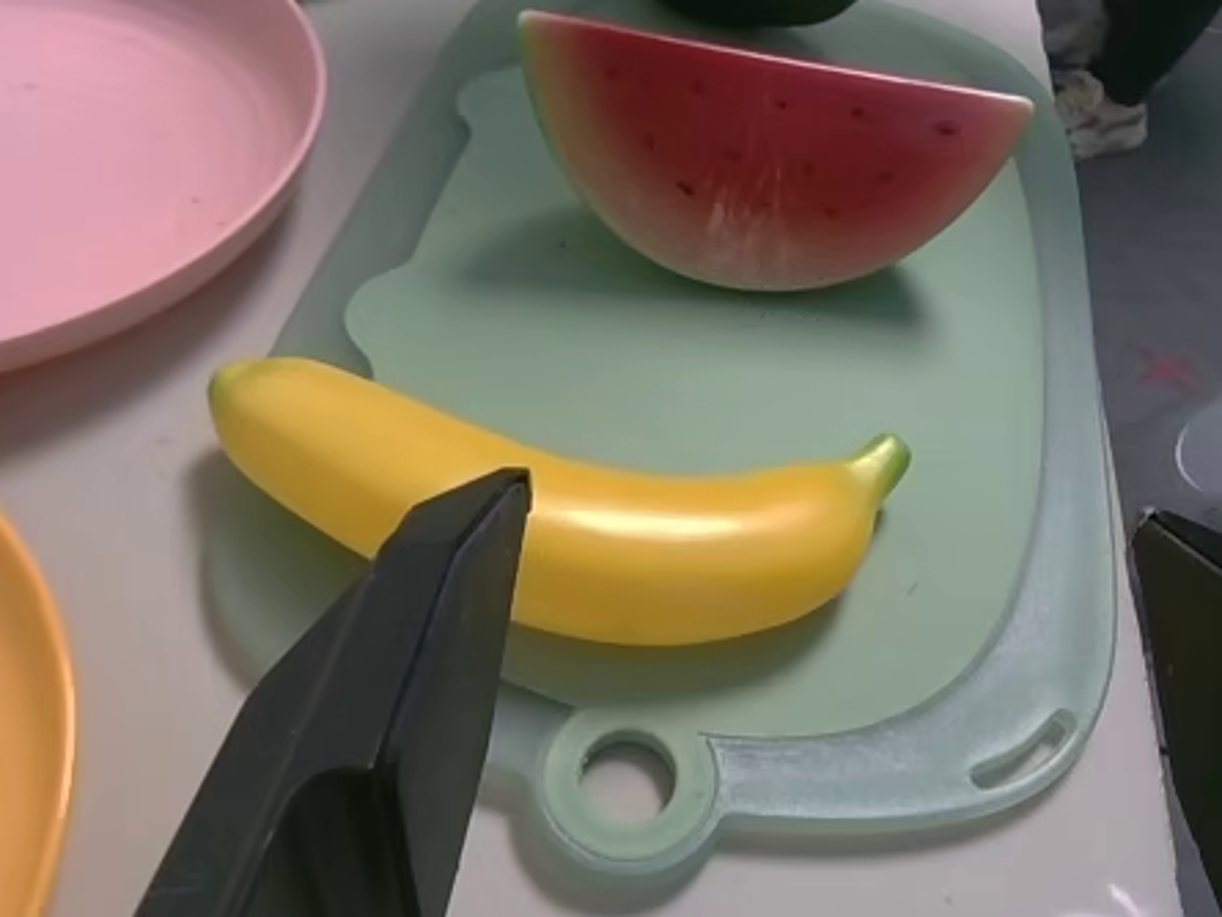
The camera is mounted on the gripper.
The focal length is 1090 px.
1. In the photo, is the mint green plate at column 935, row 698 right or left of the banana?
right
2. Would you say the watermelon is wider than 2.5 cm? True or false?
true
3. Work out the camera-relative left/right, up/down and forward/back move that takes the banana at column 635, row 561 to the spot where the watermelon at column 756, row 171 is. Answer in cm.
right: 2.5 cm, up: 9.5 cm, forward: 6.6 cm
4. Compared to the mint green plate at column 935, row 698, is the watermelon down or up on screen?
up
